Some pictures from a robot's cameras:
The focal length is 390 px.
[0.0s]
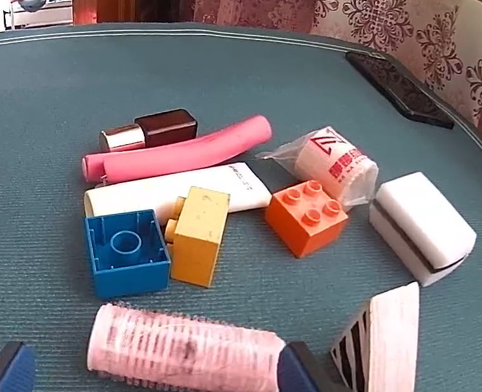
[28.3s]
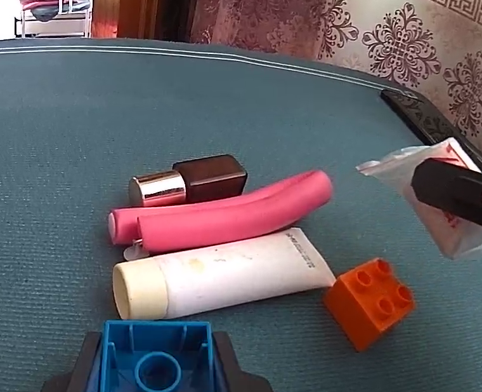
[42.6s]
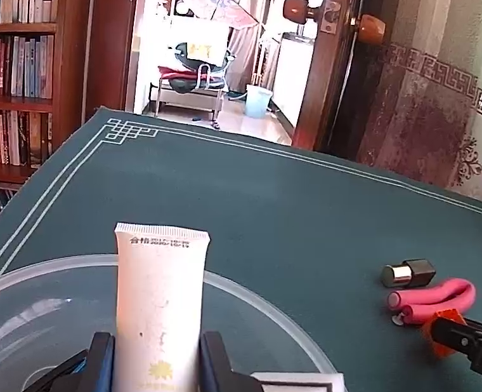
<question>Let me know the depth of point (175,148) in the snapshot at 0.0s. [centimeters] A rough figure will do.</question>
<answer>20</answer>
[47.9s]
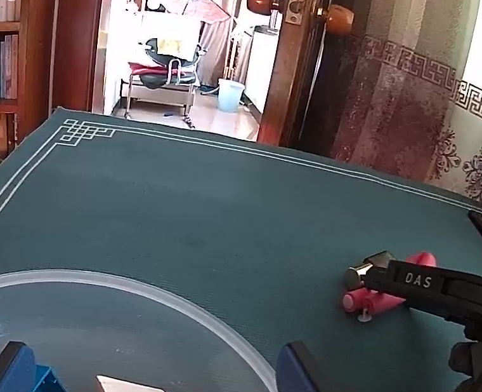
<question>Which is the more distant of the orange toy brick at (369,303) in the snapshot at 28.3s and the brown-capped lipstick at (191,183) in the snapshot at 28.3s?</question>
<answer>brown-capped lipstick</answer>
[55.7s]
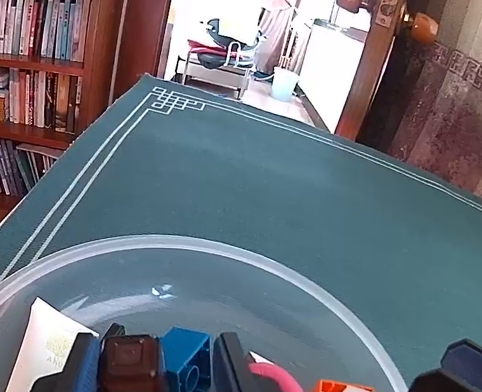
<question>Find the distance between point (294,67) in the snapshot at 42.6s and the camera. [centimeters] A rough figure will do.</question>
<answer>347</answer>
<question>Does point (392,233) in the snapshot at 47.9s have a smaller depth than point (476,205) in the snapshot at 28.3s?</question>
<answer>no</answer>
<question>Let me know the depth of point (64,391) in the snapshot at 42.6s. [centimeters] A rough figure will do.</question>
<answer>8</answer>
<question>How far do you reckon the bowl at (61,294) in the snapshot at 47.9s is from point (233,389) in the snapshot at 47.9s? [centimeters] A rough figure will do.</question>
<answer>11</answer>
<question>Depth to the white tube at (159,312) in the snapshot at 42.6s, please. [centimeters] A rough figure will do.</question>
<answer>10</answer>
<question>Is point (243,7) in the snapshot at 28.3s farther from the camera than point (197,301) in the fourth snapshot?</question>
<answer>yes</answer>
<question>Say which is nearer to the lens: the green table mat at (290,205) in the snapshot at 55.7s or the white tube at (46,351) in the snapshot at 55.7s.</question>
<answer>white tube</answer>
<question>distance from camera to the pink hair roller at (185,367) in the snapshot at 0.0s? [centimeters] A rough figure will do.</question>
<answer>11</answer>
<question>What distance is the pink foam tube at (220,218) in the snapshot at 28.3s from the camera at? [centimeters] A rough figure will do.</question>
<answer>16</answer>
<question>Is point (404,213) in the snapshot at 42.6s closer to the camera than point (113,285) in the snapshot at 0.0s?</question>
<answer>no</answer>
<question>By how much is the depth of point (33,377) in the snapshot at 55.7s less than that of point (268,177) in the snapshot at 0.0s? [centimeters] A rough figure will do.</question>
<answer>11</answer>
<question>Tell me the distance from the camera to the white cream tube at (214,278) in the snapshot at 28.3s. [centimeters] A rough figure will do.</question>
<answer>14</answer>
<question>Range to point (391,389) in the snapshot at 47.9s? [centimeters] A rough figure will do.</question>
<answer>23</answer>
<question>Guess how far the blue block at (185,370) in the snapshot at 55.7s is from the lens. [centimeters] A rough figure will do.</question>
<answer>14</answer>
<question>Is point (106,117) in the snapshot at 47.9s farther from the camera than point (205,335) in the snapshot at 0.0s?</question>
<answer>yes</answer>
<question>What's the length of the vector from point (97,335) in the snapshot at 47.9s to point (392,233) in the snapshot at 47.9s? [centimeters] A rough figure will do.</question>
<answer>34</answer>
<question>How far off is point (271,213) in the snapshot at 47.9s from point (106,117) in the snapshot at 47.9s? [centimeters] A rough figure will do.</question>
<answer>29</answer>
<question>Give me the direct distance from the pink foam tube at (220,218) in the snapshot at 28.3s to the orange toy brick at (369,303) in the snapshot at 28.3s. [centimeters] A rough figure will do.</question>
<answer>7</answer>
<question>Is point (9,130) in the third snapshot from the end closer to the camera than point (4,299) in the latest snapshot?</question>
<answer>no</answer>
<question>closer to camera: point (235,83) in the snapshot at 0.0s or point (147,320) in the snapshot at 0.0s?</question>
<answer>point (147,320) in the snapshot at 0.0s</answer>
